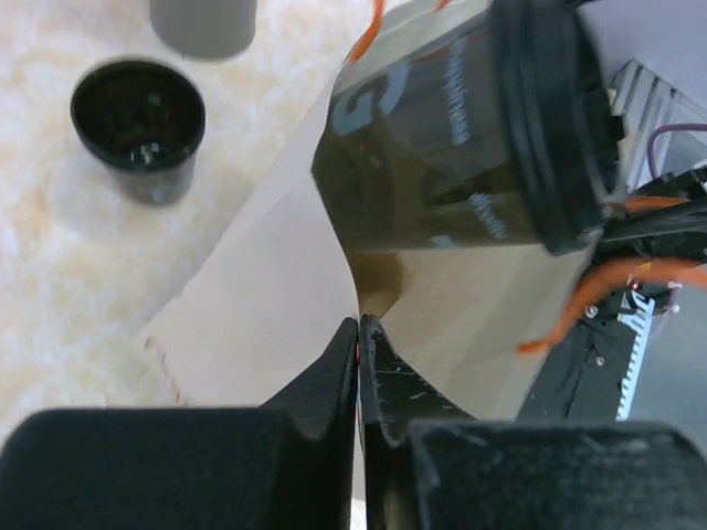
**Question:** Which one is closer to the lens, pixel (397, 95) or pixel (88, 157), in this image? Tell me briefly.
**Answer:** Looking at pixel (397, 95) and pixel (88, 157), what sits nearer the lens is pixel (397, 95).

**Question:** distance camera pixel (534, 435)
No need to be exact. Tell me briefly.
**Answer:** Relative to the camera, pixel (534, 435) sits at a depth of 3 centimetres.

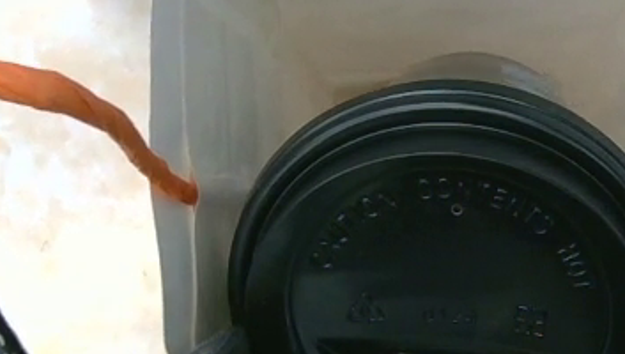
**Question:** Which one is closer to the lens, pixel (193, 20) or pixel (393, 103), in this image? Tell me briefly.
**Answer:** Looking at pixel (193, 20) and pixel (393, 103), what sits nearer the lens is pixel (393, 103).

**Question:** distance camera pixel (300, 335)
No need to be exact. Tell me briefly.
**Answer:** Relative to the camera, pixel (300, 335) sits at a depth of 14 centimetres.

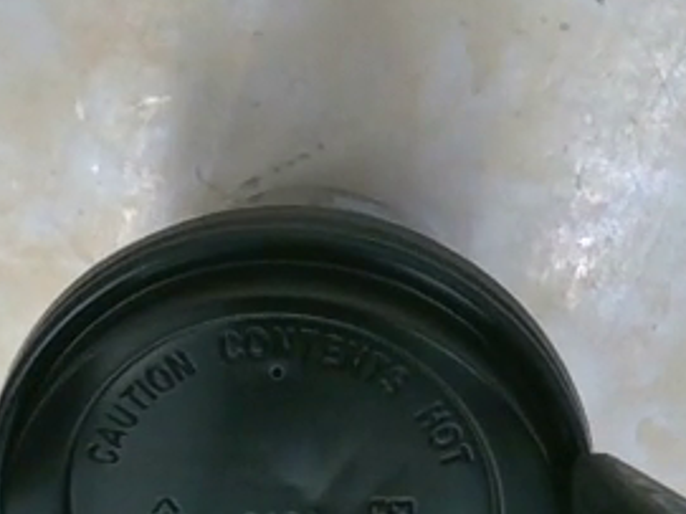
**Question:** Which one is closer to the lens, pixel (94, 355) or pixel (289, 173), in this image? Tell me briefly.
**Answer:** Looking at pixel (94, 355) and pixel (289, 173), what sits nearer the lens is pixel (94, 355).

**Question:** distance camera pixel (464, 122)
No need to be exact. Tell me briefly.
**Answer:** Relative to the camera, pixel (464, 122) sits at a depth of 24 centimetres.

